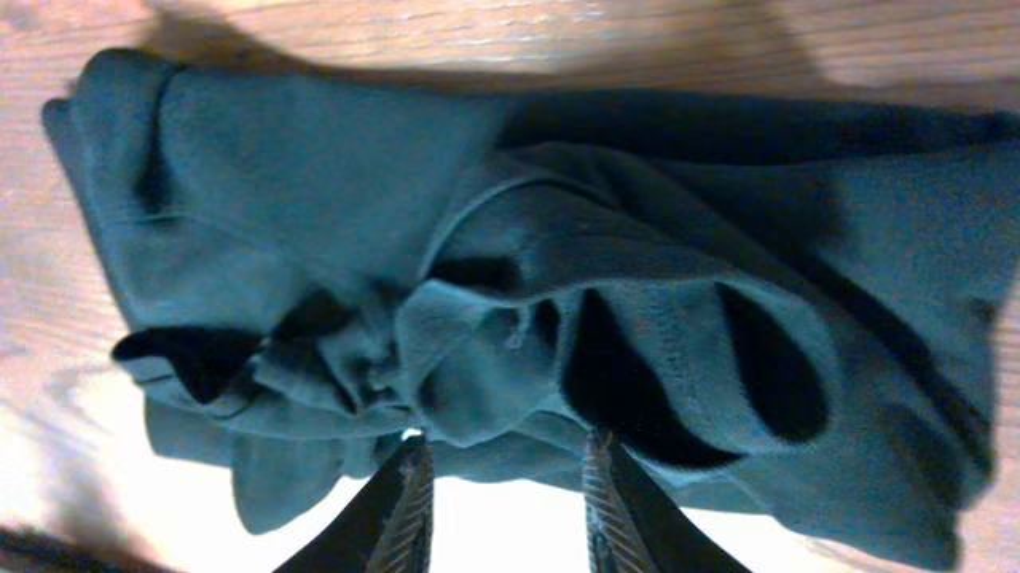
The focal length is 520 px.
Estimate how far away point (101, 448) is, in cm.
35.3
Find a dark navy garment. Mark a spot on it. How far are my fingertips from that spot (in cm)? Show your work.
Where the fingertips would meet: at (504, 473), depth ≈ 9.5 cm
Dark navy garment: at (692, 271), depth ≈ 11.2 cm
Forward = object depth − fingertip depth = 11.2 − 9.5 = 1.7 cm
Right of the fingertips ≈ 4.1 cm
Down from the fingertips ≈ -3.8 cm
Distance = √(forward² + right² + down²) = √(1.7² + 4.1² + (-3.8)²) = 5.8 cm
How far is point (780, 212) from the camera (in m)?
0.145
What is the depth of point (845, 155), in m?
0.152
